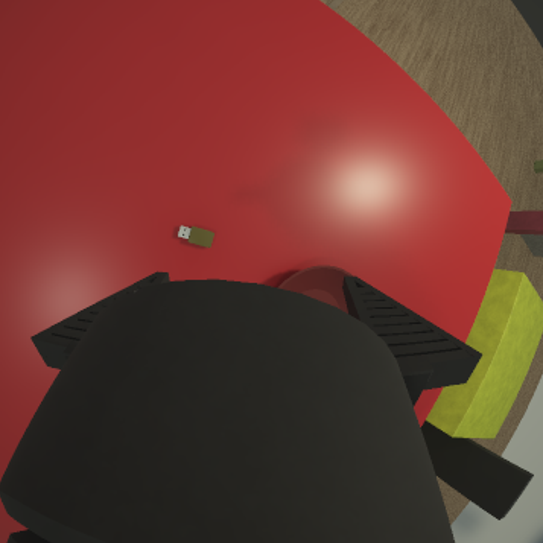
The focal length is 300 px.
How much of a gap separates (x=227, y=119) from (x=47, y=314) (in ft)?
1.004

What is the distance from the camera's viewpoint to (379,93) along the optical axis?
36.9 cm

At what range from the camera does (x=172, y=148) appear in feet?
0.982

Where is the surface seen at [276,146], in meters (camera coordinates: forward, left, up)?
(0.335, -0.004, 0.146)

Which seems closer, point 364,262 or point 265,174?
point 265,174

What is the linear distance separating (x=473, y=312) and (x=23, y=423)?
773mm

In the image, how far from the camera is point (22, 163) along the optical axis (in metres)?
0.244

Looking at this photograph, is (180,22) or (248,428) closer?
(248,428)

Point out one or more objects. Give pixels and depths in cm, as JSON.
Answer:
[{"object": "USB stick", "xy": [196, 236], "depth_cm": 31.5}]

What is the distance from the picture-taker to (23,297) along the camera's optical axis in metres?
0.267

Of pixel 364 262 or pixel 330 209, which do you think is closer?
pixel 330 209

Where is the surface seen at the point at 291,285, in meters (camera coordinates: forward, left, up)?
(0.347, -0.023, -0.016)

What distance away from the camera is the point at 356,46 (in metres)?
0.347

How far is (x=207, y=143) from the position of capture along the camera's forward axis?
310 mm

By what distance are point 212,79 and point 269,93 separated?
0.073 m

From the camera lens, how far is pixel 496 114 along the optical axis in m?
1.731

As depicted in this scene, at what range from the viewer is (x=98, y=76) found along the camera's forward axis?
0.837 ft

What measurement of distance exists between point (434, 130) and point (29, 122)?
22.95 inches
